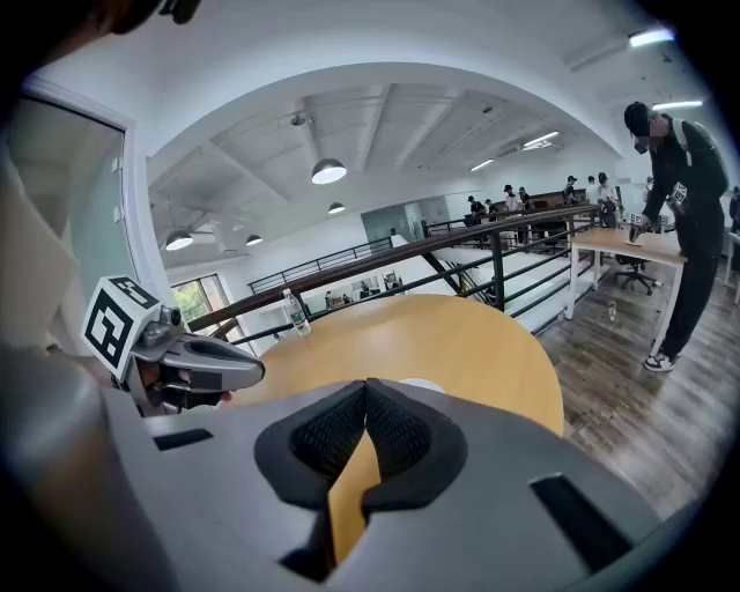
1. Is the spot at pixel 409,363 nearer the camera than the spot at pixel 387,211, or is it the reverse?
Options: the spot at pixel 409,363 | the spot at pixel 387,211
the spot at pixel 409,363
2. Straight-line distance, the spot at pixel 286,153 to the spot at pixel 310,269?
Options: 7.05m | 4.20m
4.20m
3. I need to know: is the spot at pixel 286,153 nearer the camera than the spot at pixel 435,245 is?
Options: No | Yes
No
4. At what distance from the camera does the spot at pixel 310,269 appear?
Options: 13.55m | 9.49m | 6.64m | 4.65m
6.64m
